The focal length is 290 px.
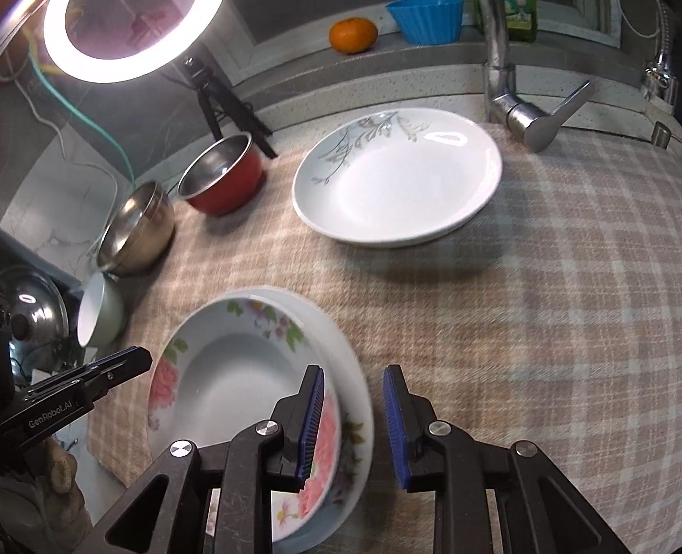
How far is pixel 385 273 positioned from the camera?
208 millimetres

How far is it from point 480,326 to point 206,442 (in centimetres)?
22.3

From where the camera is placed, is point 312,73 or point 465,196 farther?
point 312,73

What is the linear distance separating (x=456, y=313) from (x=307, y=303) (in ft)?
0.32

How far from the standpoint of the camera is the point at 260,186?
325 mm

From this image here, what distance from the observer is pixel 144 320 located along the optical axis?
299 millimetres

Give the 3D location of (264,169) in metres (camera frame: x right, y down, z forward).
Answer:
(-0.098, -0.139, 0.342)

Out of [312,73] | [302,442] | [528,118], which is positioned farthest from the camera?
[312,73]

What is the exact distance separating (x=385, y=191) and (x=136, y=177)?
668 millimetres

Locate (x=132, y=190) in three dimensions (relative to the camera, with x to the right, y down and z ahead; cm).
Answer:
(-54.6, -23.8, 58.4)

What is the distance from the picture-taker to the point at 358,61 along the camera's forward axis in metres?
0.34

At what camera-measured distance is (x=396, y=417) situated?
0.265 feet

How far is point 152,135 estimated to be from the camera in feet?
1.51

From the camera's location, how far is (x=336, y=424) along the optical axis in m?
0.14

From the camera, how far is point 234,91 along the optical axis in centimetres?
44.9

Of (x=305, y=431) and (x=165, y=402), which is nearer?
(x=305, y=431)

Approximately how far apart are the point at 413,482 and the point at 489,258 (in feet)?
0.55
